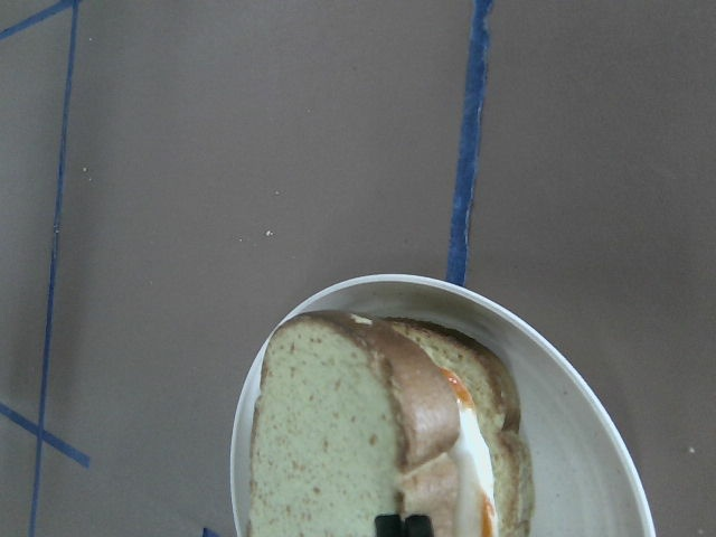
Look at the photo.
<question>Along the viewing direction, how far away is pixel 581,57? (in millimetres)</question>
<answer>Relative to the camera, pixel 581,57 sits at a depth of 208 mm.</answer>
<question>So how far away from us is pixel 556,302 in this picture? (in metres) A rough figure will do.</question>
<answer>The distance between the lens and pixel 556,302 is 0.21 m.</answer>
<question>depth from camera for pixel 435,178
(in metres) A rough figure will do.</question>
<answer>The camera sees pixel 435,178 at a depth of 0.24 m.</answer>
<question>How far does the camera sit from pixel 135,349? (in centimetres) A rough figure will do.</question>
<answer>The z-distance from the camera to pixel 135,349 is 39 cm.</answer>
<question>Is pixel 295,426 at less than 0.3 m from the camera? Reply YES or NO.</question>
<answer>YES.</answer>
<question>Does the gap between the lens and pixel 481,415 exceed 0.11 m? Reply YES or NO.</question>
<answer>YES.</answer>
